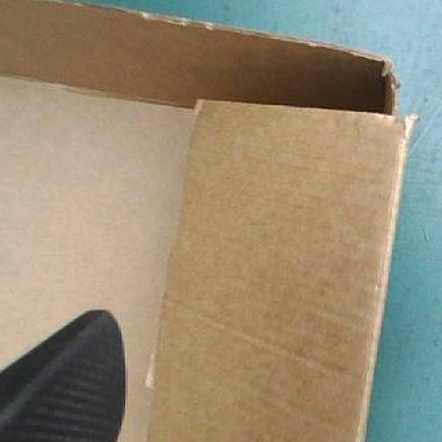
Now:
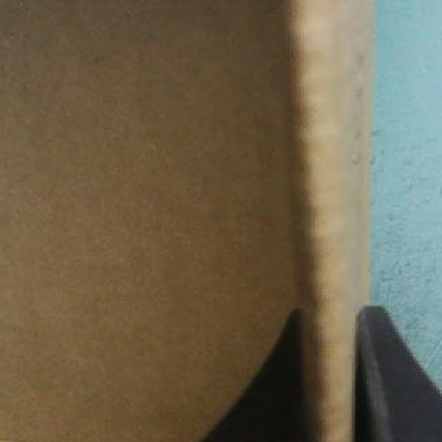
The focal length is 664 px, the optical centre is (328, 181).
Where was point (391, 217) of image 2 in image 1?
[336, 9]
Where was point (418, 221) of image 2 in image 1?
[371, 12]
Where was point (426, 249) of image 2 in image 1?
[382, 48]
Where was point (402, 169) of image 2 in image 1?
out of view
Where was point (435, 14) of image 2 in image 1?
out of view
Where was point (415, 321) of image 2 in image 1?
hidden
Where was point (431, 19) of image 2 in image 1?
out of view
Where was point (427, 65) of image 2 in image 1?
out of view
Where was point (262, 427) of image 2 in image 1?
on the gripper
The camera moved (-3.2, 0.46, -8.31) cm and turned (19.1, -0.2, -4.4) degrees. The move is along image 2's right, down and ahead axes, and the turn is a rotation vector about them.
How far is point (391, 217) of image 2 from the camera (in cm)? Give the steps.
Same point in image 1: (336, 9)
Lens distortion: small
Corrected for the turn = (336, 9) rotated by (-19.1, 0.2, 4.4) degrees = (342, 235)
Shift in x = 342 - 391 = -49 px
Pixels from centre = 342 - 328 = 14 px
Depth = (focal length * move right - pixels from centre * move ahead) / shift = (664 * (-3.2) - 14 * (-8.31)) / (-49) = (-2124.8 - (-116.34)) / (-49) = -2008.46 / (-49) = 41.0 cm
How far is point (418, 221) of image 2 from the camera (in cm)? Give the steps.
Same point in image 1: (371, 12)
Lens distortion: small
Corrected for the turn = (371, 12) rotated by (-19.1, 0.2, 4.4) degrees = (376, 241)
Shift in x = 376 - 418 = -42 px
Pixels from centre = 376 - 328 = 48 px
Depth = (focal length * move right - pixels from centre * move ahead) / shift = (664 * (-3.2) - 48 * (-8.31)) / (-42) = (-2124.8 - (-398.88)) / (-42) = -1725.92 / (-42) = 41.1 cm
